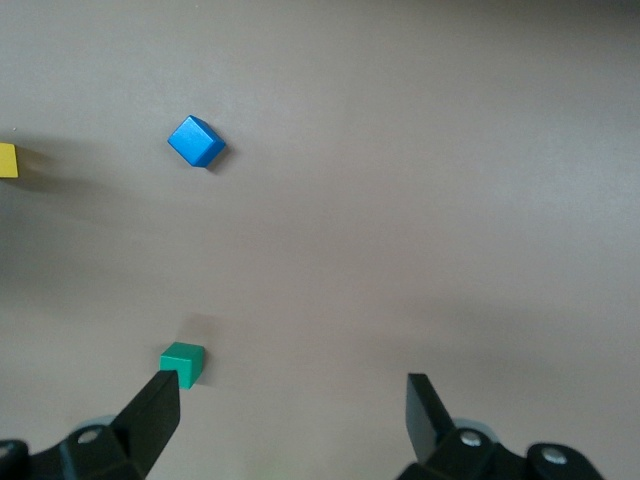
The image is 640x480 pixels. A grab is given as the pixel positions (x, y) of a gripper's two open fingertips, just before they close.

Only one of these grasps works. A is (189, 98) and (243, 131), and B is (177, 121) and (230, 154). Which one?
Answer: B

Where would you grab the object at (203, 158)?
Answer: [[175, 124], [219, 166]]

